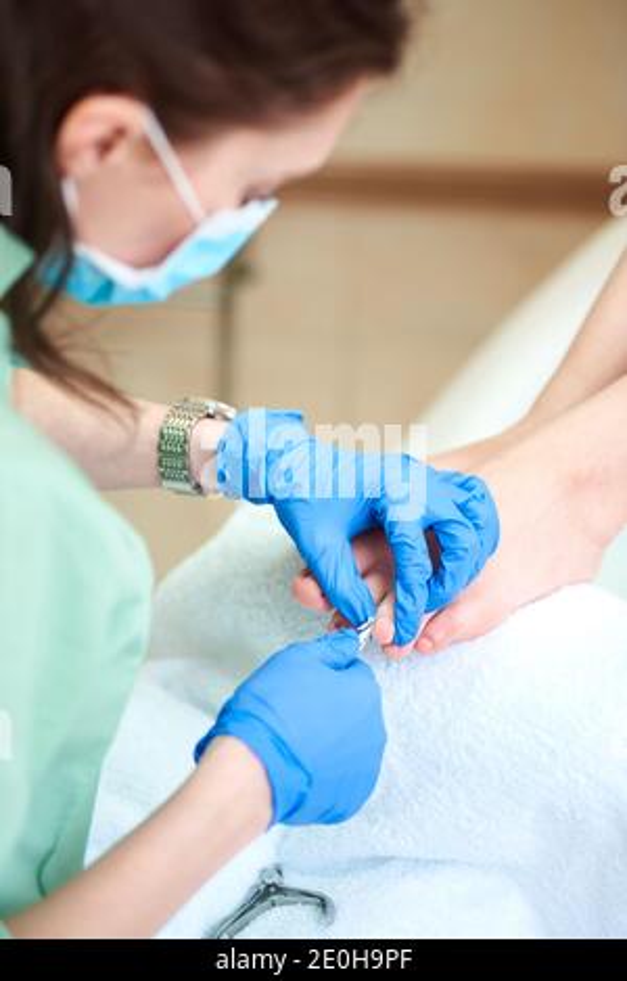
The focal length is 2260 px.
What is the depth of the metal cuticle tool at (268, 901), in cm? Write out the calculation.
Edge pixels: (207, 933), (335, 912)
Physical size across the line of sight ≈ 5.6 cm
Size in pixels = sqrt((335 - 207)^2 + (933 - 912)^2) = 130 px
Depth = focal length * physical size / size in pixels = 2260 * 5.6 / 130 = 97.4 cm
